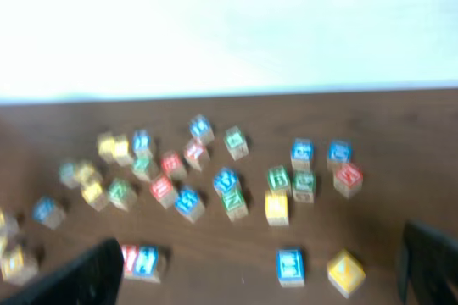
Left of the end effector or right of it, where's the yellow block at pixel x=276, y=199? Answer: Right
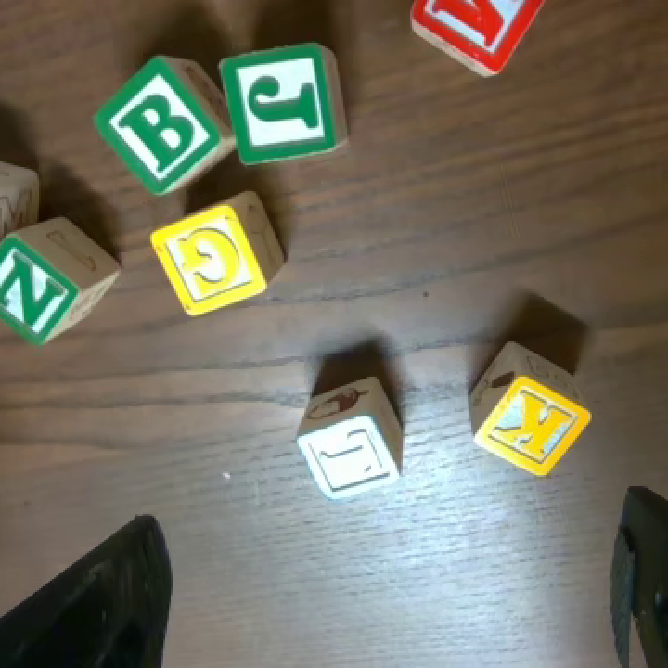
Left of the end effector or right of it, where's the yellow block at pixel x=535, y=425? Answer: Right
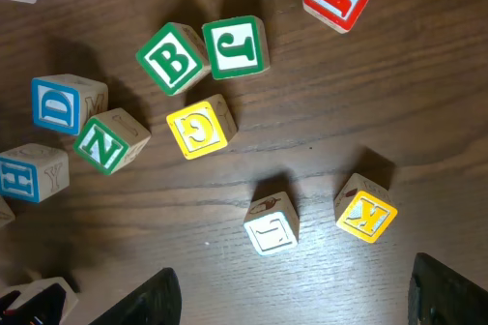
Left of the end effector or right of it, where's the yellow block at pixel x=367, y=217? Answer: Right
